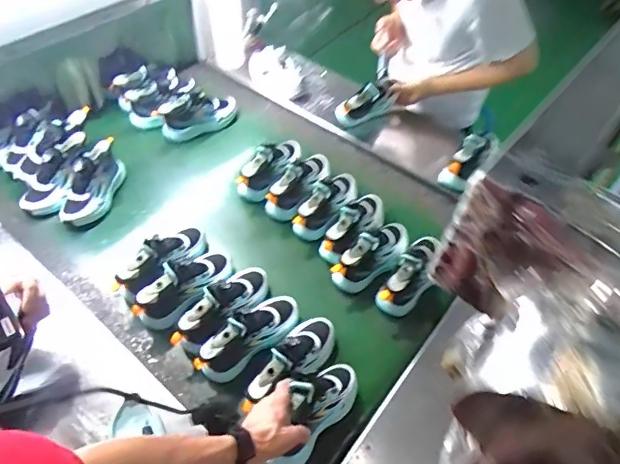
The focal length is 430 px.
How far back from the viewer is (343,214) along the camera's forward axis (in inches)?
37.23

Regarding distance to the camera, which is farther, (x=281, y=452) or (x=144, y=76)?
(x=144, y=76)

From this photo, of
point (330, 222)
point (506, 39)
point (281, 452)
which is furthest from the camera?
point (506, 39)

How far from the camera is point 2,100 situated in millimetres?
1066

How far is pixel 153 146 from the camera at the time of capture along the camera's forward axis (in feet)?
3.818

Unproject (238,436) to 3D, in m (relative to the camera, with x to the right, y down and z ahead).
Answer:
(-0.087, 0.252, 0.534)

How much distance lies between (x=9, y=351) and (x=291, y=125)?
2.943ft

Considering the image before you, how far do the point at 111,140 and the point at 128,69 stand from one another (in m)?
0.240

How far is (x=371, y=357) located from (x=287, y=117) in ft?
2.461

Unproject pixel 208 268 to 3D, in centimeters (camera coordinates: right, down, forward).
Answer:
(-20.9, 7.4, 89.3)

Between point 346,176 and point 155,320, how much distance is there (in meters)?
0.558

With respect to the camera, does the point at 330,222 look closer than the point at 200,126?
Yes

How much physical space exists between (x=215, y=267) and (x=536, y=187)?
76.2cm

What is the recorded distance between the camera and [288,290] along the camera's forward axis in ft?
3.258

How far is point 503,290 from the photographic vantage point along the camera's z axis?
233mm

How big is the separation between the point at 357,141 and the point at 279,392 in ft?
2.625

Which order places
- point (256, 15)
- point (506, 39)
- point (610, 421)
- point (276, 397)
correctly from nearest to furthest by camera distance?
1. point (610, 421)
2. point (276, 397)
3. point (506, 39)
4. point (256, 15)

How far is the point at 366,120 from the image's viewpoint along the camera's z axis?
1.262 meters

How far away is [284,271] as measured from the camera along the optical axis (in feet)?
3.327

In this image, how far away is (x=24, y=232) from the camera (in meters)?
1.045

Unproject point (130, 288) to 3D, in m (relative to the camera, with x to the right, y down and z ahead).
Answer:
(-0.353, 0.111, 0.854)

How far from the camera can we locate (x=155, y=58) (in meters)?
1.329

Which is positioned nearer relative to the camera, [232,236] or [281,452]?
[281,452]
